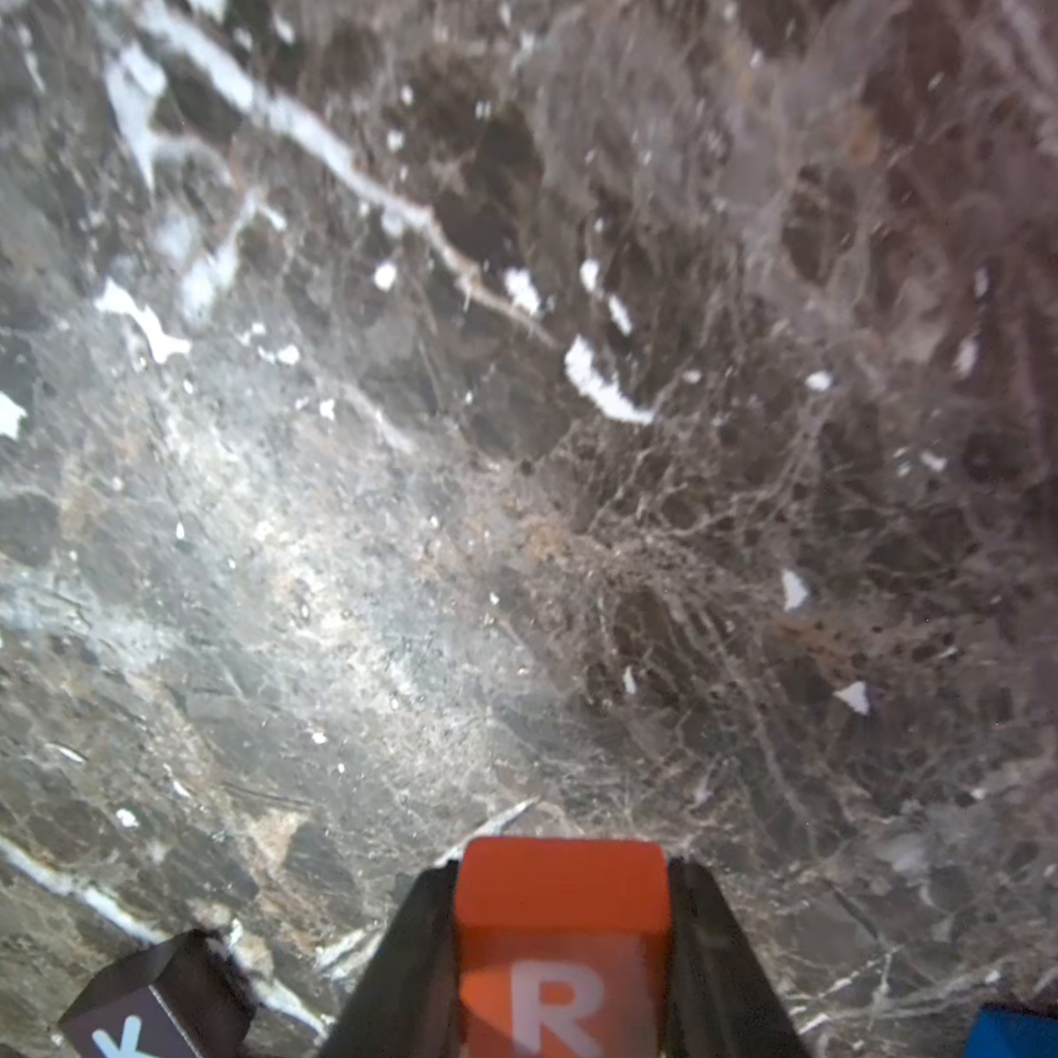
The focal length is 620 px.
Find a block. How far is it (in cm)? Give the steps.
Pixel: (563, 907)
Endpoints: (458, 961), (667, 961)
Apparent size = 667 - 458 = 209 px
Physical size: about 2.6 cm
Distance = focal length * physical size / apparent size = 620 * 2.6 / 209 = 7.7 cm
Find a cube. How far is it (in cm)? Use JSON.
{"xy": [1022, 1049], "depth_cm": 14.5}
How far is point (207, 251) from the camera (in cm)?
12.1
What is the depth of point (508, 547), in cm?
13.3
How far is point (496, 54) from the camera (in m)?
0.114
